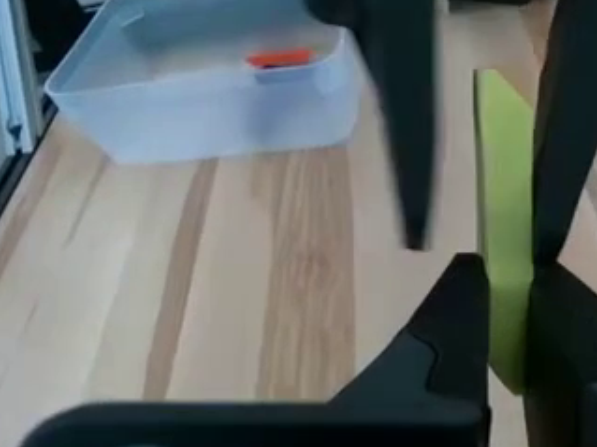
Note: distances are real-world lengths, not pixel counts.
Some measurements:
Please compute the straight-line distance between the spot at pixel [450, 257] and the spot at pixel [204, 90]. No need to be exact.
Answer: 177 millimeters.
Looking at this photo, what's the depth of the spot at pixel [204, 90]? No need to be exact.
Answer: 377 millimeters.
What's the camera depth reading for the spot at pixel [236, 197]? No need to be exact.
Answer: 391 millimeters.
Is the distance from the camera to the spot at pixel [450, 257] smaller than the distance from the camera to the spot at pixel [143, 122]? Yes or no?
Answer: Yes.
Distance of the spot at pixel [156, 416] from the lens? No need to be exact.
Answer: 38 millimeters.
What's the distance between the spot at pixel [236, 197] and the spot at pixel [143, 122]? No need to be exact.
Answer: 78 millimeters.
Range to the spot at pixel [502, 19]? No need to be exact.
Answer: 439 millimeters.
